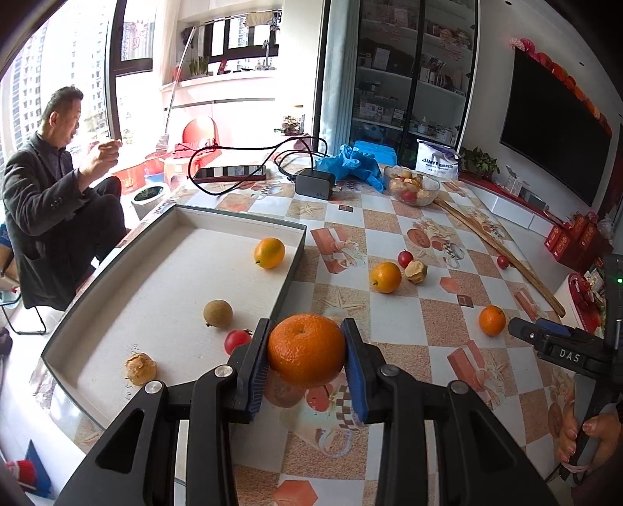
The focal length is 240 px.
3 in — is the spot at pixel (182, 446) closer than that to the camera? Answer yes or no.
no
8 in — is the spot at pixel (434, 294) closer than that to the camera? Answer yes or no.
no
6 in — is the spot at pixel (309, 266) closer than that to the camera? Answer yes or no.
no
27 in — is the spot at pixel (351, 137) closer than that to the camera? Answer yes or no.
no
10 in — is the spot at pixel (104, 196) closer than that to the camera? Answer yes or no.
no
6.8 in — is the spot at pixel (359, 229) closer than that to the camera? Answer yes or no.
no
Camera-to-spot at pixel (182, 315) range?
8.4 in
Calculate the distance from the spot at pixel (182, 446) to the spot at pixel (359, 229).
13.6 in
